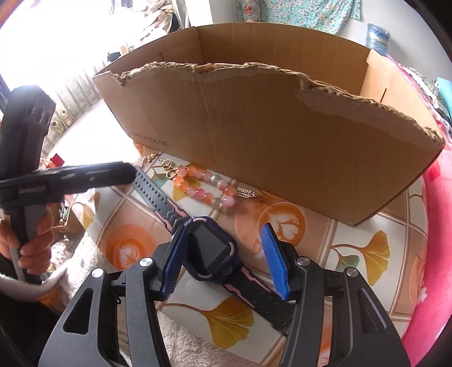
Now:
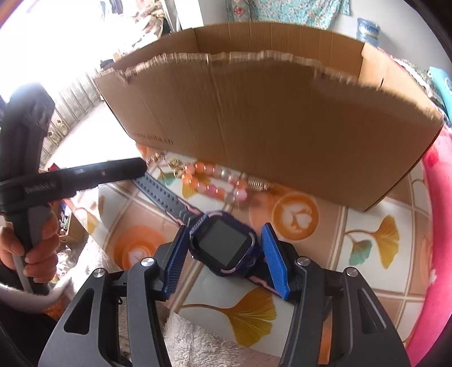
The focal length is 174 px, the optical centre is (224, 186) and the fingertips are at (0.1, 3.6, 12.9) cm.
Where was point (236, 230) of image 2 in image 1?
[216, 237]
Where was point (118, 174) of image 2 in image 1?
[106, 179]
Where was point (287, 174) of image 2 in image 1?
[275, 185]
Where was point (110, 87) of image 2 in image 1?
[107, 87]
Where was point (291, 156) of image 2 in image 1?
[278, 168]
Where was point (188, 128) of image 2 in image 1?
[180, 133]
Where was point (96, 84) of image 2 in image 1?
[95, 83]
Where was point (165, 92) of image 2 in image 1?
[157, 97]
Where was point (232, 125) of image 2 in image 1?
[220, 134]
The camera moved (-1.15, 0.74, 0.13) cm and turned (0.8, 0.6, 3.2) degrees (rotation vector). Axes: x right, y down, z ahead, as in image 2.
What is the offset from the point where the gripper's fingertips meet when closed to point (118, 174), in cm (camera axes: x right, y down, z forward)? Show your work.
Same point in image 1: (106, 179)
Lens distortion: too large to triangulate
Depth by eye ≈ 11.8 cm
Right of the camera ≈ -8.3 cm
Down from the camera ≈ -0.9 cm
From the fingertips = (right, down, depth) − fingertips = (-8.3, -0.9, 11.8) − (0.1, 3.6, 12.9) = (-8.4, -4.5, -1.1) cm
Would closing now pinch that exact spot? no
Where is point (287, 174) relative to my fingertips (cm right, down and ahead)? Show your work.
Same point in image 1: (275, 185)
Lens distortion: too large to triangulate
Depth by eye ≈ 13.3 cm
Right of the camera ≈ 5.1 cm
Down from the camera ≈ -1.0 cm
From the fingertips = (right, down, depth) − fingertips = (5.1, -1.0, 13.3) − (0.1, 3.6, 12.9) = (5.0, -4.6, 0.4) cm
Would closing now pinch that exact spot? no
